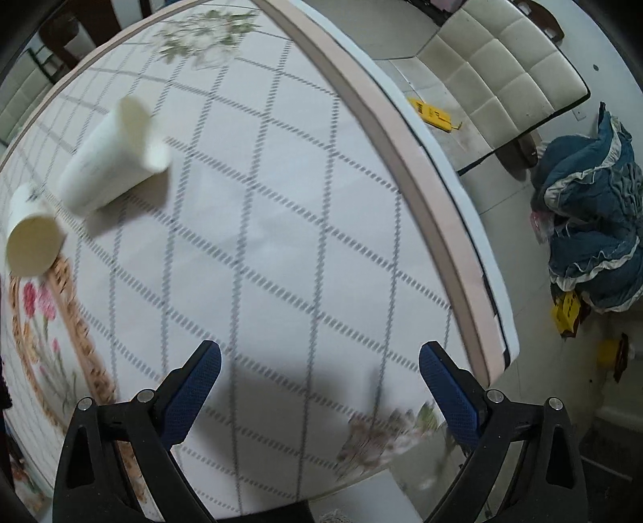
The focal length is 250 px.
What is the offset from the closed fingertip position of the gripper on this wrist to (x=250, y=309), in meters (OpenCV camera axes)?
(-0.049, -0.011, 0.036)

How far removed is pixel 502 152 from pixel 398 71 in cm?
105.5

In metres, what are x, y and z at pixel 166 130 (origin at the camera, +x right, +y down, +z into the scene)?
(-0.134, -0.124, 0.160)

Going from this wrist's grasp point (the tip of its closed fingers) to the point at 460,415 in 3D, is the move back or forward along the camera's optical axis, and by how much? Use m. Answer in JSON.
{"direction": "back", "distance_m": 0.064}

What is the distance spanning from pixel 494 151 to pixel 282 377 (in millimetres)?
822

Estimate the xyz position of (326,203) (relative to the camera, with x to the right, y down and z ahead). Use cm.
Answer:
(0.4, -5.0, 17.5)

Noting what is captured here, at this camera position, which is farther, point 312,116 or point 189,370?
point 312,116

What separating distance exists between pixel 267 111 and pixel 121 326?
0.215m

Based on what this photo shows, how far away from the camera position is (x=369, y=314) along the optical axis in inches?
6.94

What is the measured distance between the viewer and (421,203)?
18.4 cm

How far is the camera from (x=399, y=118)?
7.21 inches

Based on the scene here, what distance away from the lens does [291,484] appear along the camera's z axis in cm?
16.2

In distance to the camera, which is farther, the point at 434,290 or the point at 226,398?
the point at 434,290

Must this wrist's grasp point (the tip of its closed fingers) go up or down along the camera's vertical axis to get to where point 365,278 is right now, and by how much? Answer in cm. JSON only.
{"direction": "up", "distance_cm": 3.2}

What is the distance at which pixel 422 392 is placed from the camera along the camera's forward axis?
180 mm

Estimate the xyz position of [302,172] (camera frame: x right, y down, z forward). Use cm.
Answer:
(-1.3, -7.4, 17.3)

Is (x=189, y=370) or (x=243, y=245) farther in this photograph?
(x=243, y=245)

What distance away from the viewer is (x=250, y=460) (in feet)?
0.521

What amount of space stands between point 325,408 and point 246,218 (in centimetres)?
15.3

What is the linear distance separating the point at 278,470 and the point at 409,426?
0.121m

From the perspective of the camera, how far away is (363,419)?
0.566ft

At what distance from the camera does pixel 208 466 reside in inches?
6.01

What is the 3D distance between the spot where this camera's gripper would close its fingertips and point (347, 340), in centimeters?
4.9

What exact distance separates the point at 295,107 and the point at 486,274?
0.223 metres

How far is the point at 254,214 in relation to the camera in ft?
0.551
